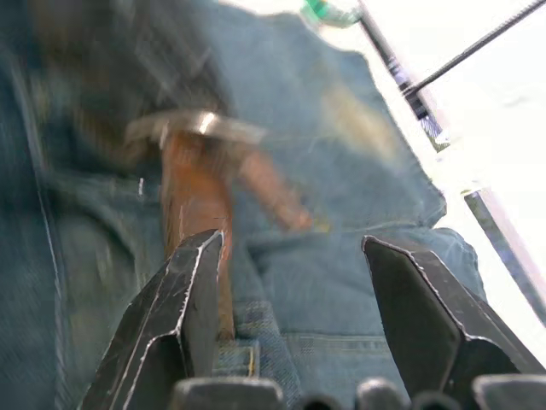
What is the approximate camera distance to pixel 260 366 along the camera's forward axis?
6.51 inches

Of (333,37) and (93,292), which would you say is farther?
(333,37)

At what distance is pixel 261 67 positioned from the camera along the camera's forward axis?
304 millimetres

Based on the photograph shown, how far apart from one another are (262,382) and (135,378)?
0.066ft

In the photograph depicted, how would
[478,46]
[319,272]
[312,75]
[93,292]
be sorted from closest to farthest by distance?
1. [93,292]
2. [319,272]
3. [312,75]
4. [478,46]

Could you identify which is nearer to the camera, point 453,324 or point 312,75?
point 453,324

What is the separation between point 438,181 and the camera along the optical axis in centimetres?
45.5

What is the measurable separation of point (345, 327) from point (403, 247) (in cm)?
15.7

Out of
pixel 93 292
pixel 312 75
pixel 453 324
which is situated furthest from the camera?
pixel 312 75

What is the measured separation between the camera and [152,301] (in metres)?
0.07

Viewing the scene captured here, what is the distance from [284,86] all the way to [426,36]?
506 mm

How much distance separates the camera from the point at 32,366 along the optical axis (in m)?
0.12

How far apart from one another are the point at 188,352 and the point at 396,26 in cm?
78.7

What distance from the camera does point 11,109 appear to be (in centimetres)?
14.6

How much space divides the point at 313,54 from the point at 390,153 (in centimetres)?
15.2

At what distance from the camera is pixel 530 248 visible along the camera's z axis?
64.6 cm

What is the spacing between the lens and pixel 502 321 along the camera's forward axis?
0.203 feet

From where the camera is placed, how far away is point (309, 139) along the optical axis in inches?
12.01

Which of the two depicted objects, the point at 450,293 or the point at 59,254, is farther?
the point at 59,254

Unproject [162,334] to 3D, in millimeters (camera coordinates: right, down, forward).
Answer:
(-20, 22, 59)

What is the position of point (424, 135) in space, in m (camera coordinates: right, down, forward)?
(0.244, -0.120, 0.544)

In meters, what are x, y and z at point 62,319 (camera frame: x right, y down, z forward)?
(-0.079, 0.041, 0.124)

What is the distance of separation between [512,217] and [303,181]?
586 millimetres
